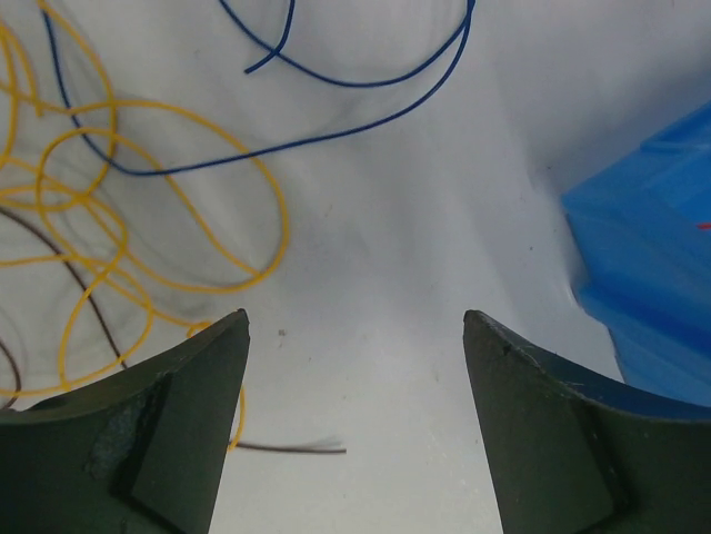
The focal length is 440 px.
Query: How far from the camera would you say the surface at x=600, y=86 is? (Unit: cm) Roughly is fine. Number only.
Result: 19
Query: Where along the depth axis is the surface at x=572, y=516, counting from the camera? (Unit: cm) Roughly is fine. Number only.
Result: 8
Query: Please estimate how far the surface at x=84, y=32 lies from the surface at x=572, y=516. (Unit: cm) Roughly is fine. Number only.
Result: 21
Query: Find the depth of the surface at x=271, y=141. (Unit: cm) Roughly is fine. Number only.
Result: 18
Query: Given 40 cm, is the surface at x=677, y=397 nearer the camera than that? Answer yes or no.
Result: Yes
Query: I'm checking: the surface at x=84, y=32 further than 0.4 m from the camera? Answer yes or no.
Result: No
